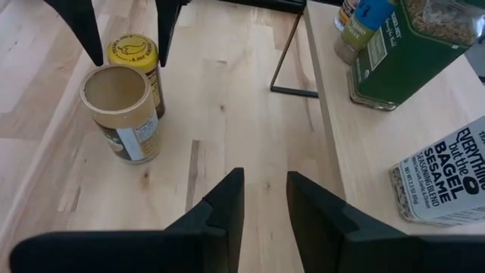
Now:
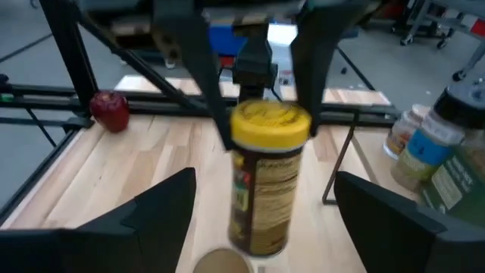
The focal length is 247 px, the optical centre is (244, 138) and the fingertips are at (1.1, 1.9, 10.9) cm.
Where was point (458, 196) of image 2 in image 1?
[384, 53]
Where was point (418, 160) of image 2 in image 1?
[361, 25]
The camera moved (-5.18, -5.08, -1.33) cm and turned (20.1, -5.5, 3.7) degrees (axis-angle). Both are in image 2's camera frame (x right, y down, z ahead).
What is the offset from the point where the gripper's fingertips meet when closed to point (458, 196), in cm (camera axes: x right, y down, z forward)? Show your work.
In image 1: (384, 53)
Lens distortion: small
With the camera's turn undone = (384, 53) rotated by (-20.1, 5.5, -3.7) degrees = (404, 131)
Parallax in y = 131 - 196 = -65 px
Pixels from centre = 131 - 138 = -7 px
Depth = (focal length · move down - pixels from centre · move ahead) / parallax = (247 · (-5.08) - (-7) · (-1.33)) / (-65) = (-1254.76 - 9.31) / (-65) = -1264.07 / (-65) = 19.4 cm
Right of the camera ≈ 17.1 cm
Down from the camera ≈ 4.6 cm
From the fingertips = (right, down, depth) - fingertips = (17.1, 4.6, 19.4) - (1.1, 1.9, 10.9) = (16.0, 2.7, 8.5) cm
If I closed now, would that point be between the fingertips? no
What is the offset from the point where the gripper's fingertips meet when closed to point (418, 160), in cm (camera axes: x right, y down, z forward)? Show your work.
In image 1: (361, 25)
Lens distortion: small
With the camera's turn undone = (361, 25) rotated by (-20.1, 5.5, -3.7) degrees = (374, 108)
Parallax in y = 108 - 160 = -52 px
Pixels from centre = 108 - 138 = -30 px
Depth = (focal length · move down - pixels from centre · move ahead) / parallax = (247 · (-5.08) - (-30) · (-1.33)) / (-52) = (-1254.76 - 39.9) / (-52) = -1294.66 / (-52) = 24.9 cm
Right of the camera ≈ 17.9 cm
Down from the camera ≈ 2.2 cm
From the fingertips = (right, down, depth) - fingertips = (17.9, 2.2, 24.9) - (1.1, 1.9, 10.9) = (16.8, 0.3, 14.0) cm
If I closed now, would that point be between the fingertips? no
